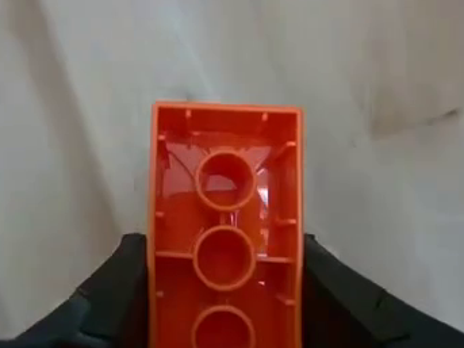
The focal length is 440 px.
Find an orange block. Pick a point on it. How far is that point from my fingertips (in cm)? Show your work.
Where the fingertips would meet: pixel (221, 255), depth ≈ 11.0 cm
Orange block: pixel (226, 148), depth ≈ 9.7 cm
Forward = object depth − fingertip depth = 9.7 − 11.0 = -1.3 cm
Right of the fingertips ≈ 0.0 cm
Down from the fingertips ≈ -2.6 cm
Straight-line distance = √(forward² + right² + down²) = √((-1.3)² + 0.0² + (-2.6)²) = 2.9 cm
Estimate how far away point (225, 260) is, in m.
0.090
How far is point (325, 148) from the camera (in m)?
0.150
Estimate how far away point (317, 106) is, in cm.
15.1
